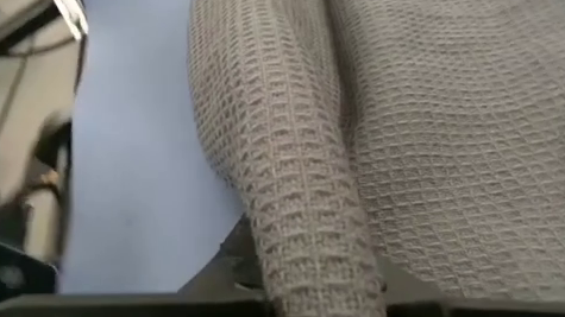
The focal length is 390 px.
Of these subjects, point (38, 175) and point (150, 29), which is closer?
point (38, 175)

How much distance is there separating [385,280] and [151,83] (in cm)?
19.4

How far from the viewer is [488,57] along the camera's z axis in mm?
141

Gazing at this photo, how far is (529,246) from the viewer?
0.099 meters

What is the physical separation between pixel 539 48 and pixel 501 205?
0.064 metres

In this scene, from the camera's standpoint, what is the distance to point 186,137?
7.05 inches

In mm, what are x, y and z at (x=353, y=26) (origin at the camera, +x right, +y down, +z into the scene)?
(31, -58, 169)

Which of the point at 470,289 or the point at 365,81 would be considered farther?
the point at 365,81

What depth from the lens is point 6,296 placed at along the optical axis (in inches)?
4.89

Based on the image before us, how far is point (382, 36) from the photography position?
15.9 centimetres

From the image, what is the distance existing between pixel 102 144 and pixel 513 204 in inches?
7.42

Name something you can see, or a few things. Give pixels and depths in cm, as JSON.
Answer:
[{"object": "towel", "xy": [490, 109], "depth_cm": 12.8}]

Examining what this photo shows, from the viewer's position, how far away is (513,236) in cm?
10.2

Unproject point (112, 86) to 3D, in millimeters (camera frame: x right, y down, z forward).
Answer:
(-111, -47, 242)

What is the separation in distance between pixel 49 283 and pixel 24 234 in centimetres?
2.3

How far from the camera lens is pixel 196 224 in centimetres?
14.5

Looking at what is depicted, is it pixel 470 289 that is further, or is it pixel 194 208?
pixel 194 208

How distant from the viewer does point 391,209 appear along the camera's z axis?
0.385ft
